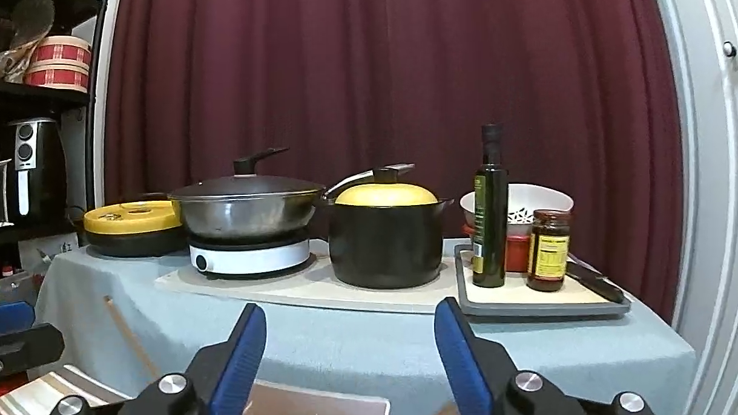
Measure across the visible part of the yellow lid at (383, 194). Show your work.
Real span ≈ 16.9 cm
Edges: (337, 196), (432, 193)
Span in the image = √((432 − 337)² + (196 − 193)²) = 95 px
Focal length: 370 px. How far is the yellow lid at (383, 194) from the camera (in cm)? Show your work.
Distance from the camera = focal length × real span / span in the image = 370 × 16.9 / 95 = 65.8 cm
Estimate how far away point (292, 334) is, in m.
0.540
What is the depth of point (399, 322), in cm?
54.4
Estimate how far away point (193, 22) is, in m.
1.056
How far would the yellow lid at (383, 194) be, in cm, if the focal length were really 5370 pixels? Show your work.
Distance from the camera = focal length × real span / span in the image = 5370 × 16.9 / 95 = 955.3 cm
